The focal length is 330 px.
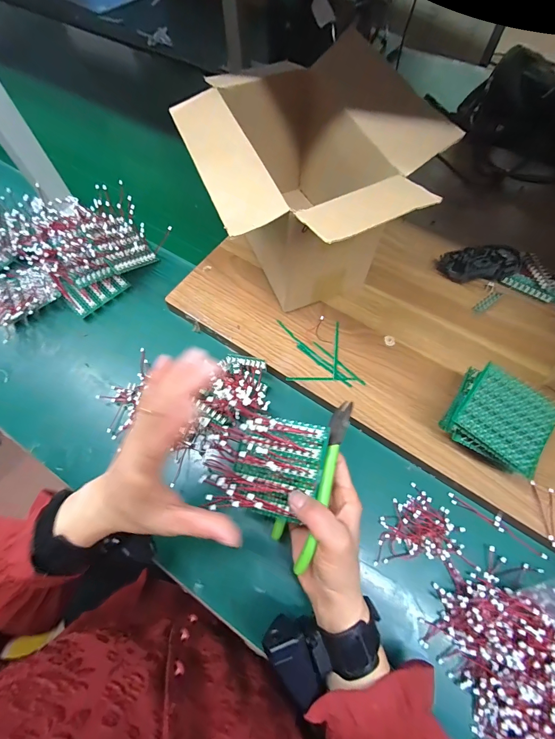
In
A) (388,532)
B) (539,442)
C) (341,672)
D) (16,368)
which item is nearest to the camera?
(341,672)

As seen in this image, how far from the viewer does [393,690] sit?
0.879 feet

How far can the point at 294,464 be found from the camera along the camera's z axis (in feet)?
1.015

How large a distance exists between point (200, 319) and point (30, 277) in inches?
10.07

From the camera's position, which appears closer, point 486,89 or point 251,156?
point 251,156

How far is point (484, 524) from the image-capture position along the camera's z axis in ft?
1.208

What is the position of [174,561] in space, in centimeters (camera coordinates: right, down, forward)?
(-11.2, 20.9, 36.1)

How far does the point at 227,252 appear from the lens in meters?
0.511

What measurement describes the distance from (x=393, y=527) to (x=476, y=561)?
90 millimetres

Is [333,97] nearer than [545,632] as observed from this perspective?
No

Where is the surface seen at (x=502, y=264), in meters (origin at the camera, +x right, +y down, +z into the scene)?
(0.322, -0.151, 0.477)

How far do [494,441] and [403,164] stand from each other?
0.289 meters

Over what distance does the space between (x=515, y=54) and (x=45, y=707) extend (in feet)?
3.432

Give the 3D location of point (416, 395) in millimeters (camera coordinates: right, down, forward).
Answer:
(170, 32, 407)

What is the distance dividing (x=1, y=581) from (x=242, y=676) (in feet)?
0.684

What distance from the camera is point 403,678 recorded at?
10.94 inches

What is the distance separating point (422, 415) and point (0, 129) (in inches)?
27.15

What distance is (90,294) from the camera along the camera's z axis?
499 mm

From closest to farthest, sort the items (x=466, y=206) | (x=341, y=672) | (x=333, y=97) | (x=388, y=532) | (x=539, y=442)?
(x=341, y=672)
(x=539, y=442)
(x=388, y=532)
(x=333, y=97)
(x=466, y=206)

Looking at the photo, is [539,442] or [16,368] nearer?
[539,442]

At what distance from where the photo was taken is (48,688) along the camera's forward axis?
7.70 inches

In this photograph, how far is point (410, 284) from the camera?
1.582 feet

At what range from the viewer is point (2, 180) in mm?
708
